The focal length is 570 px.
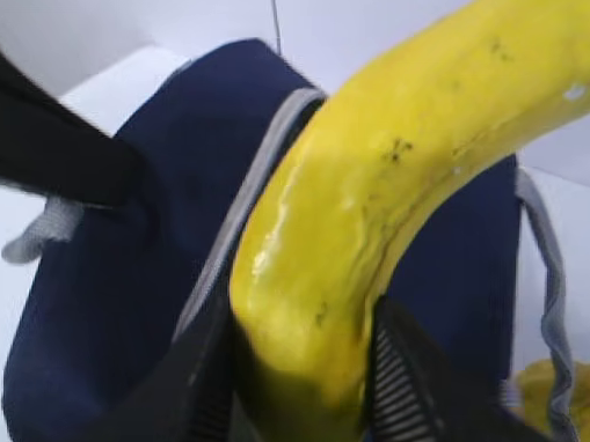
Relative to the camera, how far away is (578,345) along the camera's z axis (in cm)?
41.4

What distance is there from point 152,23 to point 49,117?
632mm

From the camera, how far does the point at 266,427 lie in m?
0.115

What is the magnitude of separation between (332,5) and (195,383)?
0.540 metres

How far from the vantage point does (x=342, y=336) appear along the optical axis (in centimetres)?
10.9

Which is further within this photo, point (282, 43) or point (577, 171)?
point (282, 43)

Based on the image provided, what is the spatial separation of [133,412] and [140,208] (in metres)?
0.121

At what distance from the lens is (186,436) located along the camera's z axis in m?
0.077

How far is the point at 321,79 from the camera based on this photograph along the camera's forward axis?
2.102ft

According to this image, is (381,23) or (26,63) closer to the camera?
(381,23)

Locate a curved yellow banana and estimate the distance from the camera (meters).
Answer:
[419, 184], 0.111 meters

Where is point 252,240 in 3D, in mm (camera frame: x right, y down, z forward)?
(-8, 4, 113)

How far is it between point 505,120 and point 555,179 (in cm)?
47.2

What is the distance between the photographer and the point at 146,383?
8.7 centimetres

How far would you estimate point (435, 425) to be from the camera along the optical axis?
0.244ft

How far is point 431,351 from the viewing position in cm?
9.4

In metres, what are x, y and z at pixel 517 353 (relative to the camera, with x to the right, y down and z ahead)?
(0.163, 0.097, 0.415)

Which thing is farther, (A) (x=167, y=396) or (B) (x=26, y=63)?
(B) (x=26, y=63)
